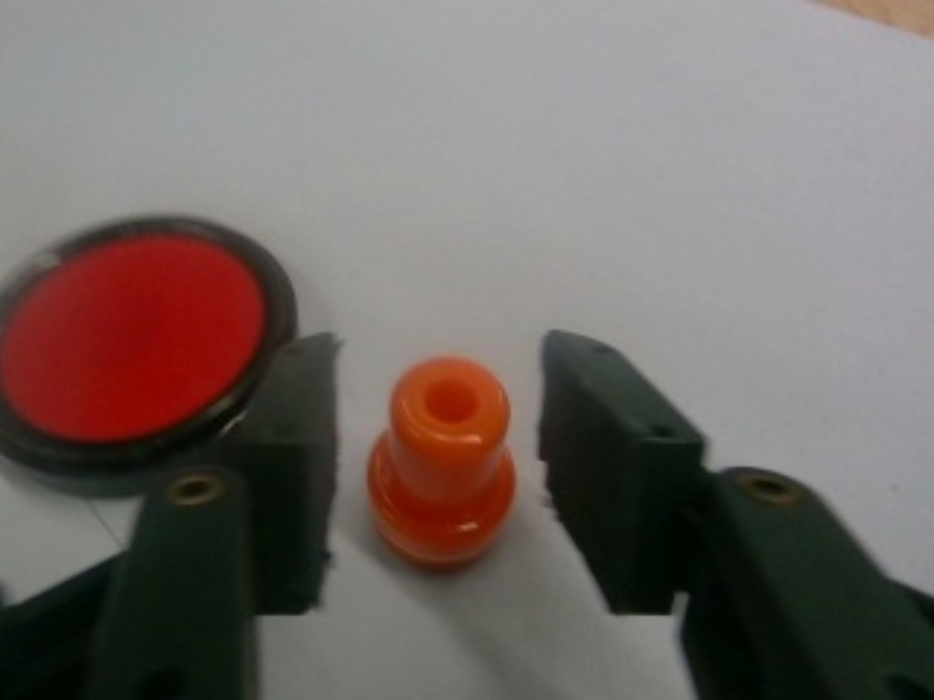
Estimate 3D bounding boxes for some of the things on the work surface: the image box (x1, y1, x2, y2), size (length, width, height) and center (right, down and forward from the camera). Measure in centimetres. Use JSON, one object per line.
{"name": "orange plastic peg", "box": [368, 359, 517, 569], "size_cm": [2.3, 2.2, 3.4], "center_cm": [-0.4, 2.2, 10.6]}

